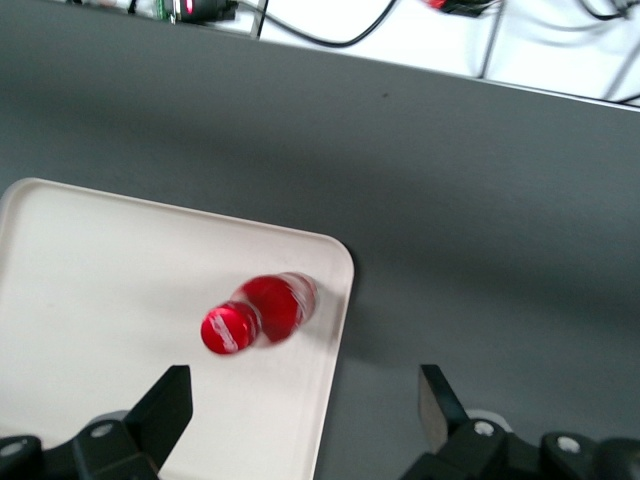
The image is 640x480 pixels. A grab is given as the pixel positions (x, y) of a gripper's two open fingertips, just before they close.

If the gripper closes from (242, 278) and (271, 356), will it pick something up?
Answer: Yes

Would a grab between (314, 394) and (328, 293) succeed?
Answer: No

